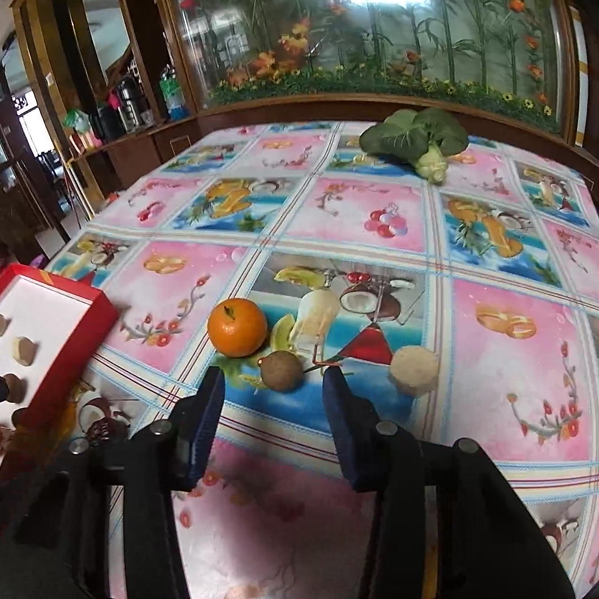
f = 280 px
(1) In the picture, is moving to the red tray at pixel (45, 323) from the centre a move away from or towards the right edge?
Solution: away from
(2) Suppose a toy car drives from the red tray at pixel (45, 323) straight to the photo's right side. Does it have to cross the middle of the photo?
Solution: yes
